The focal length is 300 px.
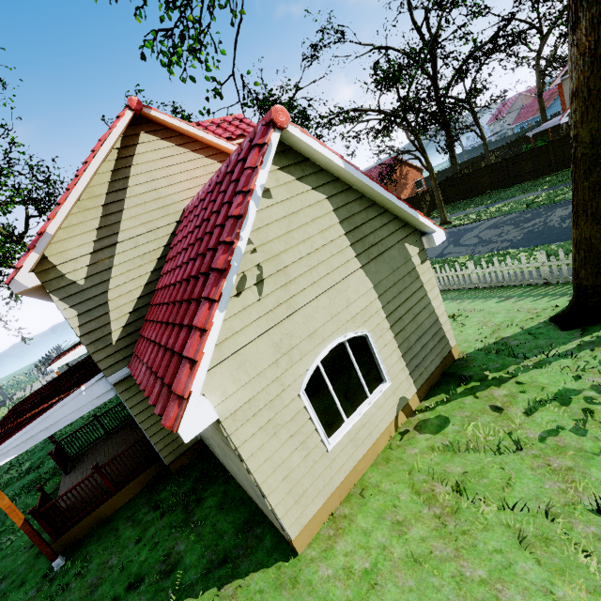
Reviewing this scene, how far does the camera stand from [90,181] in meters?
7.68

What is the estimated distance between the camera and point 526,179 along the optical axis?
954 inches

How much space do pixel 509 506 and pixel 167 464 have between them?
26.6 feet

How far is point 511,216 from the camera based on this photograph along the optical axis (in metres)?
18.4

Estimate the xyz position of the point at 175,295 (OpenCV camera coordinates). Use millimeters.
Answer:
(-2501, -103, 5996)

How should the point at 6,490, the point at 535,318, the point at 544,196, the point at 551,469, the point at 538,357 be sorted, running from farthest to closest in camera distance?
1. the point at 544,196
2. the point at 6,490
3. the point at 535,318
4. the point at 538,357
5. the point at 551,469

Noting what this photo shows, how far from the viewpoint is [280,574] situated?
4898mm

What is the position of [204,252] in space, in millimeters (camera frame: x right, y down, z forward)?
(-1673, -841, 5223)

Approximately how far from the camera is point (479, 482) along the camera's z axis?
4887 millimetres

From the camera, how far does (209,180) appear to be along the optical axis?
276 inches

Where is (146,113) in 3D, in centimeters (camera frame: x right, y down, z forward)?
(-426, -516, 828)

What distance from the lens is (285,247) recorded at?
507cm

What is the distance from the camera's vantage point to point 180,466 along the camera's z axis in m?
8.72

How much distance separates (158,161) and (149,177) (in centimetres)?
54

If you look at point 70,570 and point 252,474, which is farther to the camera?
point 70,570

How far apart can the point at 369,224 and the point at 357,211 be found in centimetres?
42

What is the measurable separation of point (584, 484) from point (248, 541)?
5.58 meters

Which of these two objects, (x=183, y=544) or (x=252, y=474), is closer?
(x=252, y=474)

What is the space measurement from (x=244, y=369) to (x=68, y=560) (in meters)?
7.58

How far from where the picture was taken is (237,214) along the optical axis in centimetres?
439

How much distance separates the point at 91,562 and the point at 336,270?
861 centimetres

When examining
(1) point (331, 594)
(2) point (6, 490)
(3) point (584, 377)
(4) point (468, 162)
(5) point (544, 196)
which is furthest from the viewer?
(4) point (468, 162)

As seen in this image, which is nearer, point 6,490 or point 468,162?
point 6,490
